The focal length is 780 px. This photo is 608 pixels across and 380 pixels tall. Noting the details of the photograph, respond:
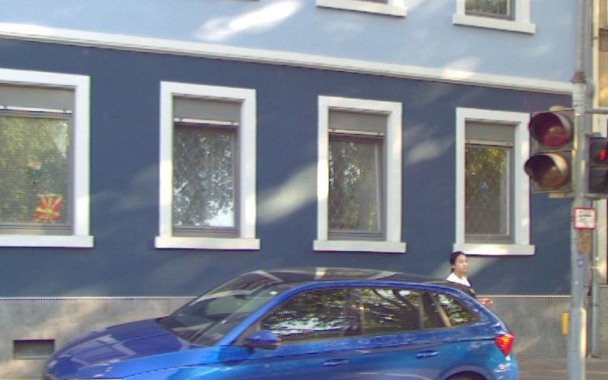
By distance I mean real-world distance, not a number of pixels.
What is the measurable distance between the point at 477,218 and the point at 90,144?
7610 mm

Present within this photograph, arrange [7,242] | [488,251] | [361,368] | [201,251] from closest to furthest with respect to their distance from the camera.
[361,368] < [7,242] < [201,251] < [488,251]

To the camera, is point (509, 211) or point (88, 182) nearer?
point (88, 182)

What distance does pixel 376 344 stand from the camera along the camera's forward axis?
6.45 m

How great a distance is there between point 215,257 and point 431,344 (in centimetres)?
439

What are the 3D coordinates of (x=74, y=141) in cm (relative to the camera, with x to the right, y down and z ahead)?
(-292, -59, 981)

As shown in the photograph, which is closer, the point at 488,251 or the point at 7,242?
the point at 7,242

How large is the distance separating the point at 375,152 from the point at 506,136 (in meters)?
2.17

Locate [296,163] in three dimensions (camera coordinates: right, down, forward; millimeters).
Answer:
(-116, -347, 10984)

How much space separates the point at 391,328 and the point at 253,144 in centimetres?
472

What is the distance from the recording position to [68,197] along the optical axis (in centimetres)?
985

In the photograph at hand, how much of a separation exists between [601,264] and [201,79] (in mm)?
7953

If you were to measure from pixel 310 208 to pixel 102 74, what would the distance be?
3314 millimetres

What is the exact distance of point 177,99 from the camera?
10.5 meters

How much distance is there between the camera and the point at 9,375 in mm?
9125

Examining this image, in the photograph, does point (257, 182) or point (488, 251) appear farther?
point (488, 251)

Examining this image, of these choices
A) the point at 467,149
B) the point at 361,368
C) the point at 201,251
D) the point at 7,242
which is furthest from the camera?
the point at 467,149

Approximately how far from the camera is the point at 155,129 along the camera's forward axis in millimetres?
10220

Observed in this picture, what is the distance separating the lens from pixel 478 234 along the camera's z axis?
12188 mm

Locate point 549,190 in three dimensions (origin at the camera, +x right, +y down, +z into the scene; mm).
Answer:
(2300, 13, 7460)

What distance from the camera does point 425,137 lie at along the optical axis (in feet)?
38.6

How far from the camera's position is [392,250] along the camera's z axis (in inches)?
448

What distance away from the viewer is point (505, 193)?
12.5m
